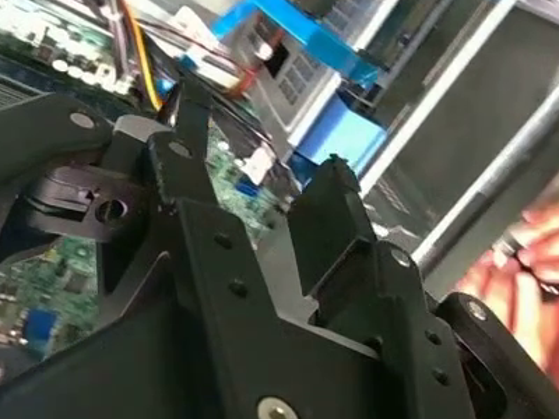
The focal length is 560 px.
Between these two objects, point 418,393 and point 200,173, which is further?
point 200,173

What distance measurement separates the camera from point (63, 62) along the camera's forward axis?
31.3cm

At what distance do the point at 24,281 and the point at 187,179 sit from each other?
35.0cm

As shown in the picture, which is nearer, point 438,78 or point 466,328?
point 466,328

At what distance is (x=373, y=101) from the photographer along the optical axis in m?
0.230

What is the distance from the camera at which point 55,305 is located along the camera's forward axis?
42.2cm

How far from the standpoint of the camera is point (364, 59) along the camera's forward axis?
0.570 ft

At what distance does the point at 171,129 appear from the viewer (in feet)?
0.402

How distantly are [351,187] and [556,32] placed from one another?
16.8cm

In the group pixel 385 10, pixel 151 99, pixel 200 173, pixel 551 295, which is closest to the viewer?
pixel 200 173

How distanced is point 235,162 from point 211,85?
0.095 metres

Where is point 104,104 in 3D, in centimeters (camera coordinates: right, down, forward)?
(-10.8, -6.5, 33.0)

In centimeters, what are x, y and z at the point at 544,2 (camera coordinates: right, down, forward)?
(10.8, -8.6, 23.4)

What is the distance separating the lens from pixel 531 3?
245 mm

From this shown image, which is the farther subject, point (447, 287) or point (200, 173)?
point (447, 287)

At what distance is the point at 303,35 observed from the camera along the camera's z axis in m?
0.177

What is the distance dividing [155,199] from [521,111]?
205mm

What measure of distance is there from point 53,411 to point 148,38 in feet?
0.823

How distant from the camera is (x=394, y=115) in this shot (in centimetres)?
23.6

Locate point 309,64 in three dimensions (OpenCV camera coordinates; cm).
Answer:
(1.3, -6.6, 25.2)

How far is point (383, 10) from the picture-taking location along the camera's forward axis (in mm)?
216

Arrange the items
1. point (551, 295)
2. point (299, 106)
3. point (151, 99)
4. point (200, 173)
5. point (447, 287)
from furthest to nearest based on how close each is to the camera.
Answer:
point (551, 295)
point (151, 99)
point (447, 287)
point (299, 106)
point (200, 173)

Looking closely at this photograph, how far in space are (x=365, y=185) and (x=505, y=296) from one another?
0.307m
